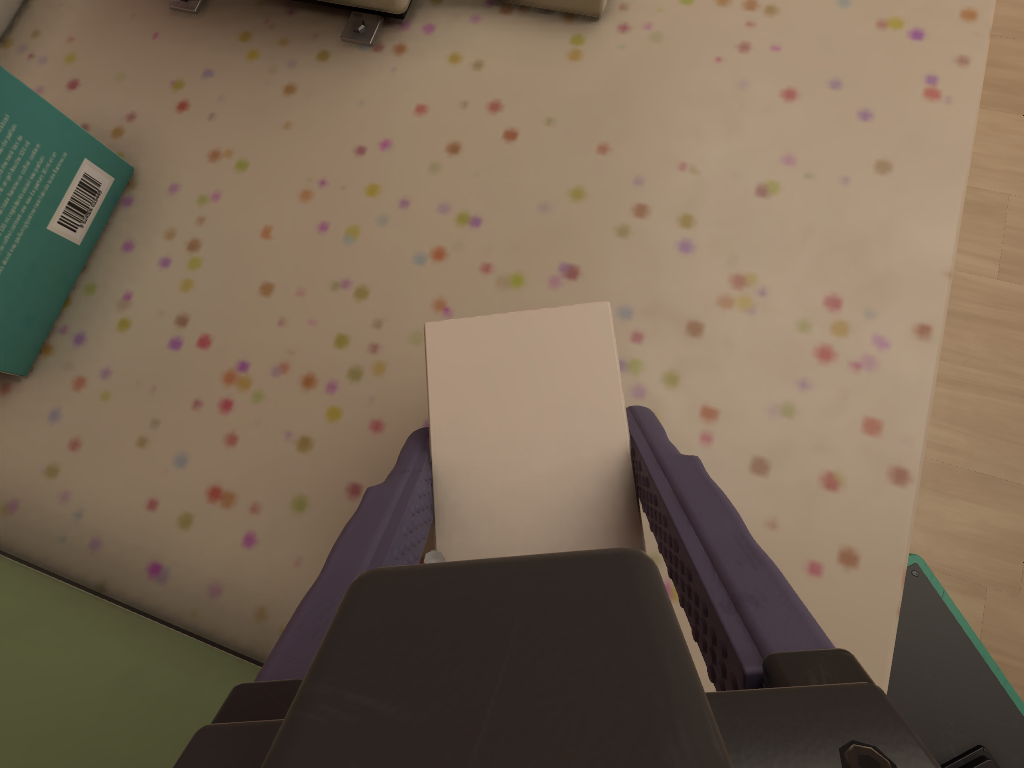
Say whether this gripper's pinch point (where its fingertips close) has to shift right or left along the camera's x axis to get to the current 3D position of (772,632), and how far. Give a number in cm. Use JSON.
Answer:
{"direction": "right", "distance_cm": 3.3}

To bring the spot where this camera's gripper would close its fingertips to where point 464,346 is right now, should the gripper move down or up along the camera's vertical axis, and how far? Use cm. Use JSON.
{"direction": "up", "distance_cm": 3.1}

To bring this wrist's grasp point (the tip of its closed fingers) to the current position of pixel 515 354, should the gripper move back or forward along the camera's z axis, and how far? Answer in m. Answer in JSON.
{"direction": "back", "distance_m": 0.019}

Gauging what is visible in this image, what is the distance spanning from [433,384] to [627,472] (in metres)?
0.064

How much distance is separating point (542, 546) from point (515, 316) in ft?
0.227

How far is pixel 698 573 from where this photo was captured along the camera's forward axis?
8.7 centimetres

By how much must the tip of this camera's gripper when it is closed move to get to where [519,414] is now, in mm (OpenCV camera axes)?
(-4, -10, -23)

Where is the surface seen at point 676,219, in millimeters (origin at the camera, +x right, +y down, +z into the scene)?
(88, -88, 256)

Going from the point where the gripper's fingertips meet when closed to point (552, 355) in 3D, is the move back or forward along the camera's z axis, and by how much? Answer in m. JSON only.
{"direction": "back", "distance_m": 0.020}

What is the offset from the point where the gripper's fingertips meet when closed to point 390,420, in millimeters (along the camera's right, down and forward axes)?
(-69, 0, 80)

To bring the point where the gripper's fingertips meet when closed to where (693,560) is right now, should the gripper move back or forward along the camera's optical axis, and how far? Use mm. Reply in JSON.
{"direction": "back", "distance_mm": 77}

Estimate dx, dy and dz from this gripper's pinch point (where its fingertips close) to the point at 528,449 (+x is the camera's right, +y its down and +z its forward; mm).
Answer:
(-2, 0, -26)

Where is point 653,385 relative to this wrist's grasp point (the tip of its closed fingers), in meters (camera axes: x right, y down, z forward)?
(0.063, -0.018, 0.071)

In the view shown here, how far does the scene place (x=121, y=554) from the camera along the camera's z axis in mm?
246

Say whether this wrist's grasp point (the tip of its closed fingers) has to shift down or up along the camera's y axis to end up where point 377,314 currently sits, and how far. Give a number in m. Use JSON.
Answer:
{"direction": "up", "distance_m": 0.057}

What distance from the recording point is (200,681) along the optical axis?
0.617 ft

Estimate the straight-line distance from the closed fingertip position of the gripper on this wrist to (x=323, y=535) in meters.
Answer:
0.134

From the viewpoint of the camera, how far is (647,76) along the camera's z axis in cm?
27.8

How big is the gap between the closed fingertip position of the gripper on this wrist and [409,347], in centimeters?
11.4

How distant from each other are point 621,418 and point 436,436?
0.055 meters
